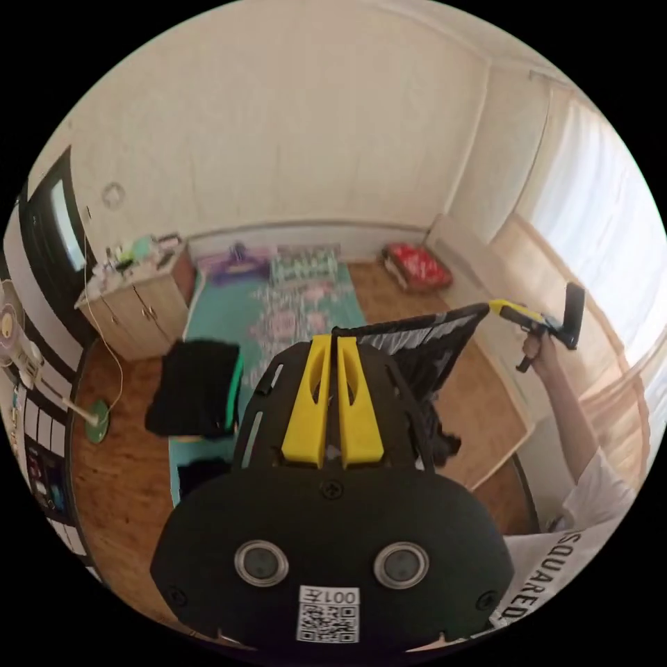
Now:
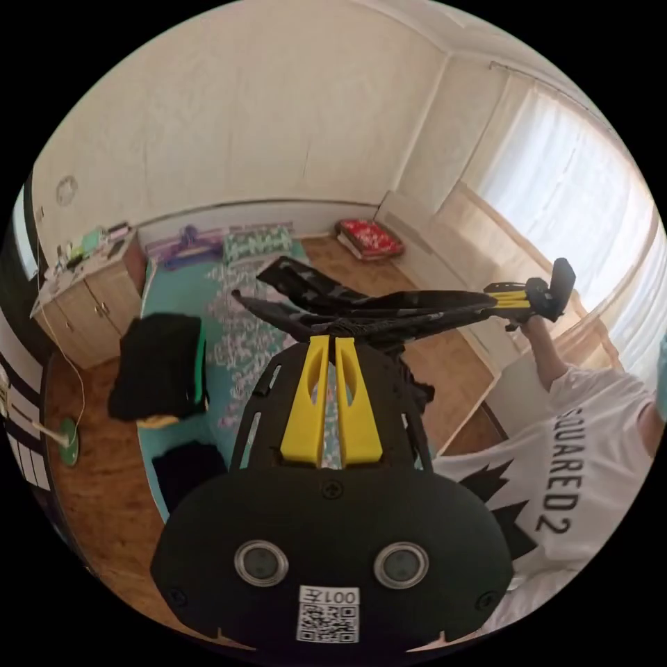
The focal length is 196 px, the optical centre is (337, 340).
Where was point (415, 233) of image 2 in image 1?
[465, 263]
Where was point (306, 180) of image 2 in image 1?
[355, 203]
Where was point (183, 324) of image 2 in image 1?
[222, 350]
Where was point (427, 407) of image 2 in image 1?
[449, 461]
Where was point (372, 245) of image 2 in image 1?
[419, 274]
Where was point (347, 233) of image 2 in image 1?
[395, 259]
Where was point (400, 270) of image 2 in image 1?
[446, 303]
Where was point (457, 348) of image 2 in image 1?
[494, 396]
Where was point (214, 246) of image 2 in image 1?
[261, 266]
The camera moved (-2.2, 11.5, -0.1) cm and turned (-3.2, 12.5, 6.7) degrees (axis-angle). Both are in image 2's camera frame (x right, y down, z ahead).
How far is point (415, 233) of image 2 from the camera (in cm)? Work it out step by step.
In image 1: (465, 263)
Lens distortion: too large to triangulate
Estimated depth ~ 138.0 cm
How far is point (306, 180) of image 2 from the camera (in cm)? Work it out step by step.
In image 1: (355, 203)
Lens distortion: too large to triangulate
Estimated depth ~ 108.2 cm
